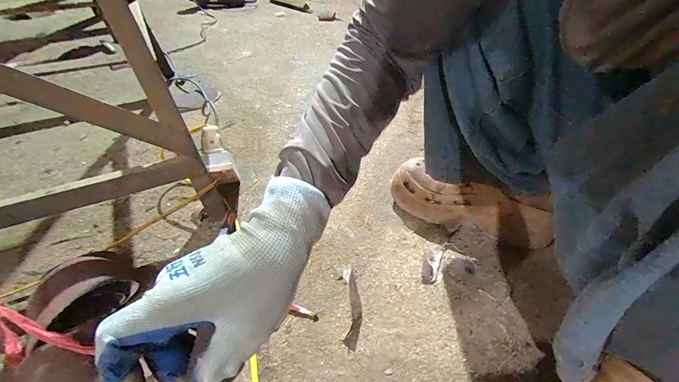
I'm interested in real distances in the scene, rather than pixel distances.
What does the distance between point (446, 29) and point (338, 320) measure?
1.141 ft

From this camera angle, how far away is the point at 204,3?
5.299 ft

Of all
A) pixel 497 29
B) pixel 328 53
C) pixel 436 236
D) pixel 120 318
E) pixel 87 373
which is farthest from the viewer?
pixel 328 53

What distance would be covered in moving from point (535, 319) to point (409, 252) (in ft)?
0.594

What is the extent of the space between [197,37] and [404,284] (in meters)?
1.227

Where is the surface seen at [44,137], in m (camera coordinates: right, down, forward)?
(-0.627, -0.115, 0.703)

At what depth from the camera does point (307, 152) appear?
245mm

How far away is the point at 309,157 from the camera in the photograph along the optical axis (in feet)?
0.800

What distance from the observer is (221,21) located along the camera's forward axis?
4.580ft

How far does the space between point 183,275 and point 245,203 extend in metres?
0.397

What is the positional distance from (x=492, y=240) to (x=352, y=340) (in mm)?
273

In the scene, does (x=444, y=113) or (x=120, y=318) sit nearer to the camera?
(x=120, y=318)

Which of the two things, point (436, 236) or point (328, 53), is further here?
point (328, 53)

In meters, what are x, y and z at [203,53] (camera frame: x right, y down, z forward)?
(-0.462, -0.468, 1.125)

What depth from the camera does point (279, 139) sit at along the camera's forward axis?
2.470 feet

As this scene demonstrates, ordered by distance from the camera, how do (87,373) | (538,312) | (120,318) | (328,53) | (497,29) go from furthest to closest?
(328,53), (538,312), (87,373), (497,29), (120,318)

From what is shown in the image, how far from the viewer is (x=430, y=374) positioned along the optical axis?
0.375 meters

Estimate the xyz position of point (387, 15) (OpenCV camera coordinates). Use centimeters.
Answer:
(4.0, -14.7, 27.8)

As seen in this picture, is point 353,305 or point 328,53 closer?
point 353,305

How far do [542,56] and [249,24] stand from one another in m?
1.344

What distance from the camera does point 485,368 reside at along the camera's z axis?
0.380m

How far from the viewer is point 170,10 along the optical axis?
1.766 metres

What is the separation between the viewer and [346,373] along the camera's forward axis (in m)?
0.375
